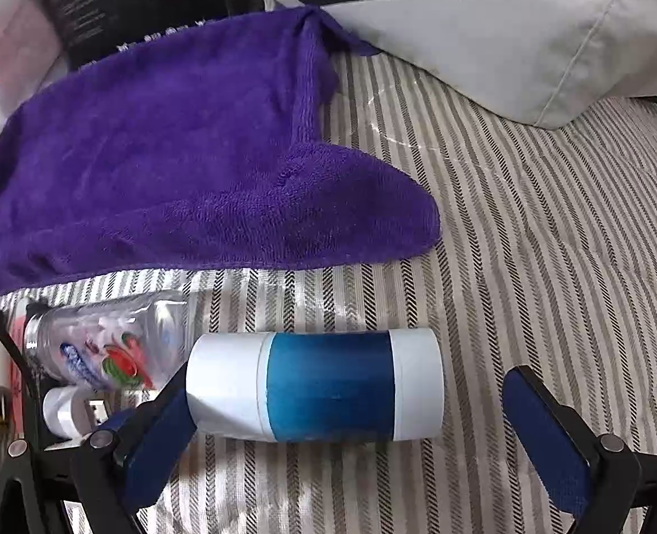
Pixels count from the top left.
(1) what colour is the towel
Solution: The towel is purple.
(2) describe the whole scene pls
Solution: The view looks down on a striped fabric surface, with a plush cloth at the upper left and a plain pale piece of fabric at the upper right. A cylinder with white ends lies on its side near the bottom centre, between two black gripper fingers with blue pads. To its left are a clear plastic container with a fruit picture on it and a small white piece with a USB plug.
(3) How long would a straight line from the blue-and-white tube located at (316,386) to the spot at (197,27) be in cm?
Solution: 28.3
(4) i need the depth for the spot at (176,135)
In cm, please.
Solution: 19.5
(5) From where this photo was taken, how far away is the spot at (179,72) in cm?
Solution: 23.4
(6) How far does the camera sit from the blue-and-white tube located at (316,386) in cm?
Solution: 9.1
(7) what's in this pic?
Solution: A gripper's two dark jaws reach over striped fabric holding a cylindrical container, a folded cloth and a few small items.
